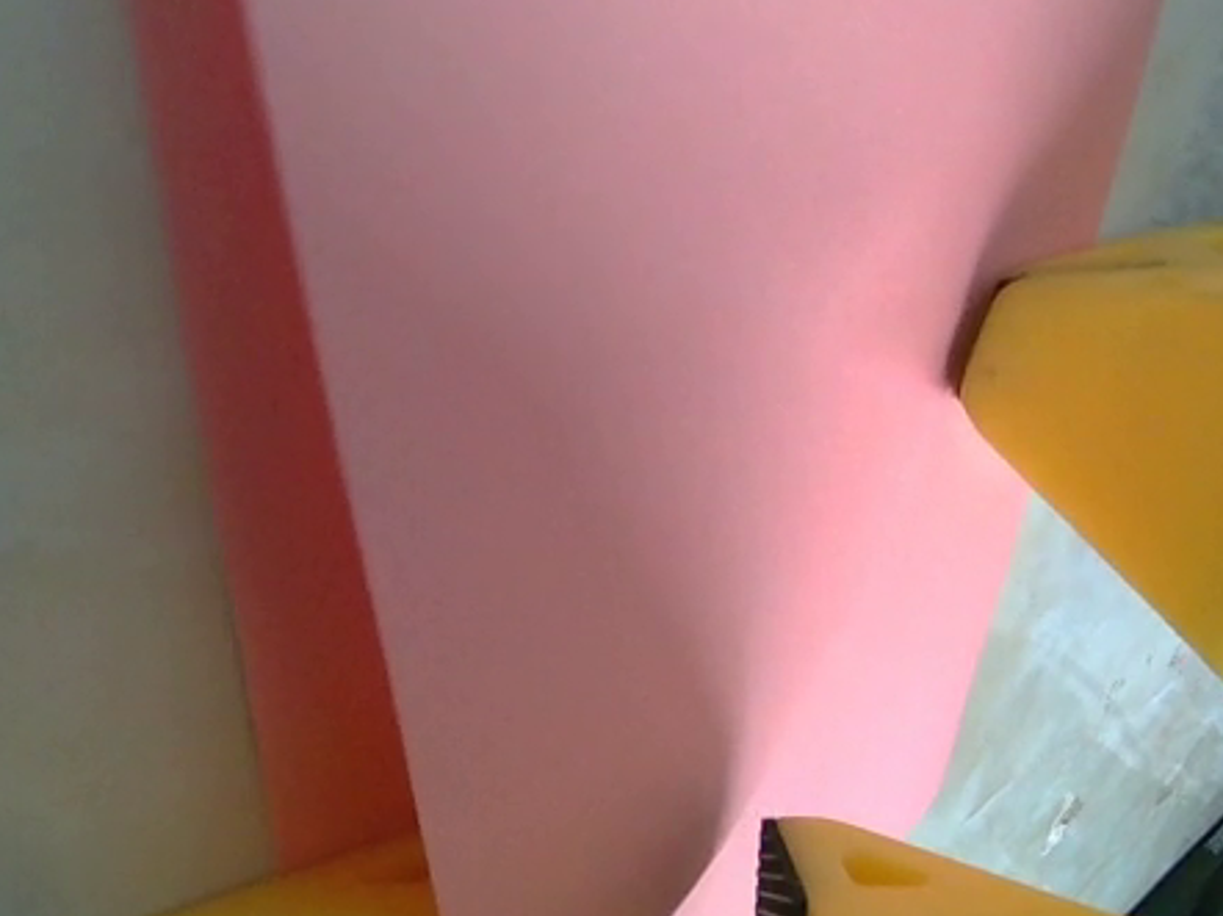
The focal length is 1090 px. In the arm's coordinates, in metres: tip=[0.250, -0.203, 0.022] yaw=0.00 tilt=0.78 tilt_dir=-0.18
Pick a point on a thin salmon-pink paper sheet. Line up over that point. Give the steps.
Thin salmon-pink paper sheet: at (670, 101)
Spot straight below the gripper: (625, 847)
Offset right in the picture ≈ 0.008 m
Offset up in the picture ≈ 0.062 m
Picture right, in the arm's axes = (cos(yaw), sin(yaw)) = (cos(0.00), sin(0.00)) = (1.000, 0.000)
Picture up, in the arm's axes = (-sin(yaw), cos(yaw)) = (0.000, 1.000)
Move = offset right × picture right + offset up × picture up = 0.008 × (1.000, 0.000) + 0.062 × (0.000, 1.000) = (0.008, 0.062) m
Goal = tip + move = (0.250, -0.203) + (0.008, 0.062) = (0.258, -0.141) m
Distance to move = √(0.008² + 0.062²) = 0.063 m
Lined up before the move (within 0.02 m)? 0.063 ≥ 0.02, so no
